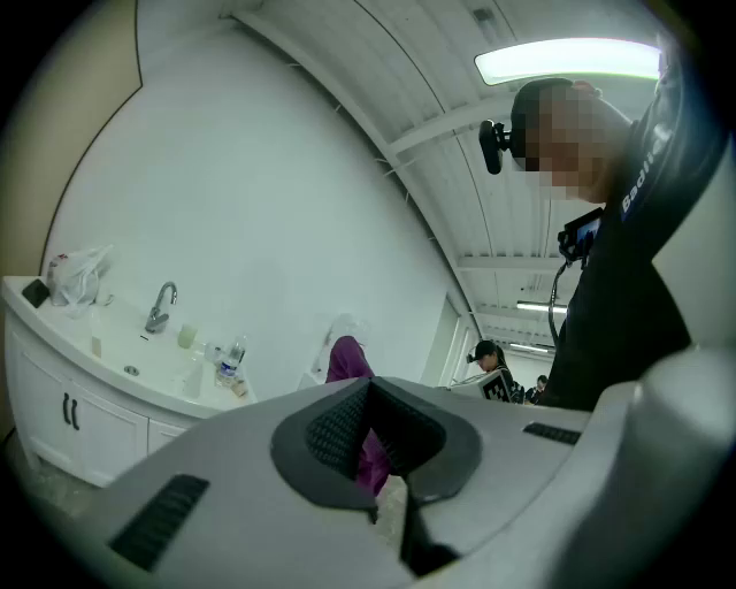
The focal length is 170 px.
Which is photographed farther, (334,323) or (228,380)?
(334,323)

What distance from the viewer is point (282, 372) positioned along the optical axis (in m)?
0.985

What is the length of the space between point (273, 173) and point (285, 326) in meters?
0.938

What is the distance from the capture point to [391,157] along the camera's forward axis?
4.445ft

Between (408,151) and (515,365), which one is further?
(515,365)

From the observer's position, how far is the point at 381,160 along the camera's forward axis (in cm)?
143.0

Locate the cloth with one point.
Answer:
(344, 360)

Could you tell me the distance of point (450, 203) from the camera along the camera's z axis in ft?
5.843

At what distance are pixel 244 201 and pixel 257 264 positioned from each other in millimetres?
354

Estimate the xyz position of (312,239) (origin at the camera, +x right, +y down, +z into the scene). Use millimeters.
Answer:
(-372, -363, 1080)

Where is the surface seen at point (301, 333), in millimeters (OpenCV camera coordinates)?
(-437, 248, 1076)

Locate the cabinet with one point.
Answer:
(79, 397)

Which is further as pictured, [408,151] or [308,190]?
[408,151]

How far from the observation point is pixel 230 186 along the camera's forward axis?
0.692 metres

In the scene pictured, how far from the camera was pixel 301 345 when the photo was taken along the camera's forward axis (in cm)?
107.8

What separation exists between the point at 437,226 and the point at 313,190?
1.548 metres

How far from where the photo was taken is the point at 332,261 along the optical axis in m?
1.207

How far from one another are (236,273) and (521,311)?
4630mm

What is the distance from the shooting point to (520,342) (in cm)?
373.3
